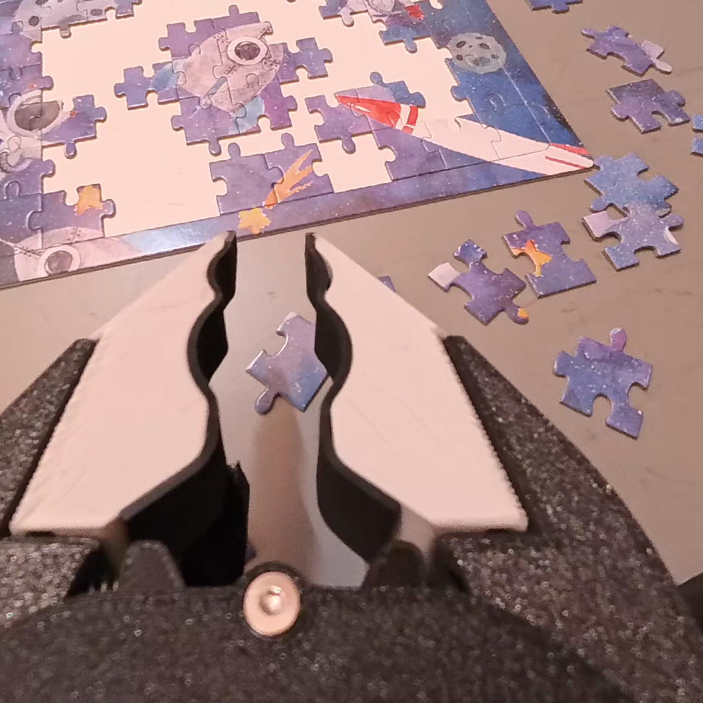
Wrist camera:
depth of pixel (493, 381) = 9.0 centimetres
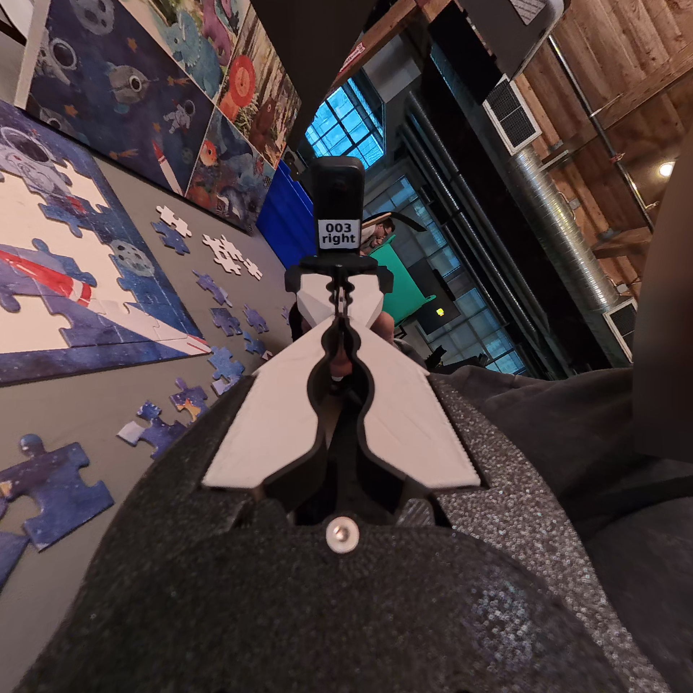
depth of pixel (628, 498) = 22.9 centimetres
